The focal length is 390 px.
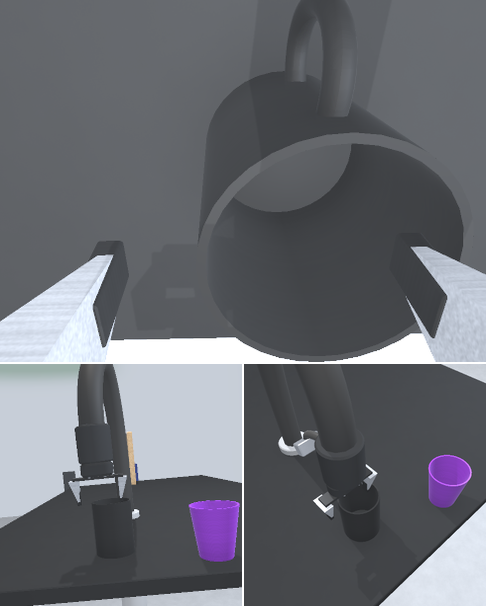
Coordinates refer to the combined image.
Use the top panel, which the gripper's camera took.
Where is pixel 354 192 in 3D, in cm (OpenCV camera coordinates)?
(5.9, 0.7, 20.9)

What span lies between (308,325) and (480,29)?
0.17m

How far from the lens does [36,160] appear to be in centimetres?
22.0

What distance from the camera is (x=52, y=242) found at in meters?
0.24

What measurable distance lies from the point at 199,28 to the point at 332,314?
150 millimetres

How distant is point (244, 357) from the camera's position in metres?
1.25

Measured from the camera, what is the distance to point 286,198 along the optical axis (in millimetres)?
235

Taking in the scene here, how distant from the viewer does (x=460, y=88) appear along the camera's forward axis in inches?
8.60

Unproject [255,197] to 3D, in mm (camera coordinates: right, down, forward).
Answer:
(7, 10, 233)

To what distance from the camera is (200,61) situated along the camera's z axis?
0.669ft

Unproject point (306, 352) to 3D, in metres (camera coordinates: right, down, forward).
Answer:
(0.023, 0.063, 0.138)

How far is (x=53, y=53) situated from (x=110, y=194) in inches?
3.25

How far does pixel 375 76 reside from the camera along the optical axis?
0.21m

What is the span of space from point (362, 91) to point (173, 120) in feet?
0.34

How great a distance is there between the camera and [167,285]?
10.26 inches

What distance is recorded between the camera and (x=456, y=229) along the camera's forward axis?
0.403 ft
